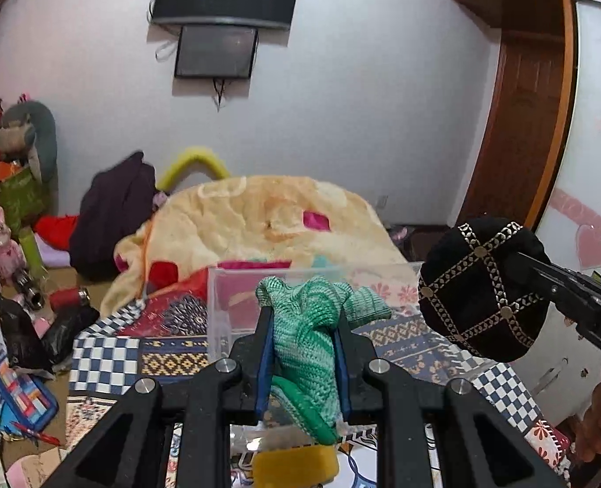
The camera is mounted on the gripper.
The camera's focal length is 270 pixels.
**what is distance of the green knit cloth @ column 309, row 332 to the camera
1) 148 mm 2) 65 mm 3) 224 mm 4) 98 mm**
4

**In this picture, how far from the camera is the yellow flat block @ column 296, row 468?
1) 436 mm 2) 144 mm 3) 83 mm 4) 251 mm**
2

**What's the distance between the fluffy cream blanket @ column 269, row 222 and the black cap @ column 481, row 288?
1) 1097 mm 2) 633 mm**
2

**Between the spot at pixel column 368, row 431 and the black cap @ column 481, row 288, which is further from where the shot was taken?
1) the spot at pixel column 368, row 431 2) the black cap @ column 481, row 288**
1

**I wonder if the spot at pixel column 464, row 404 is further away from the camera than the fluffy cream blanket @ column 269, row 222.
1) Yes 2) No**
2

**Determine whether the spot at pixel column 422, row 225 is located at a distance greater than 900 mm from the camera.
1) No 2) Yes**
2

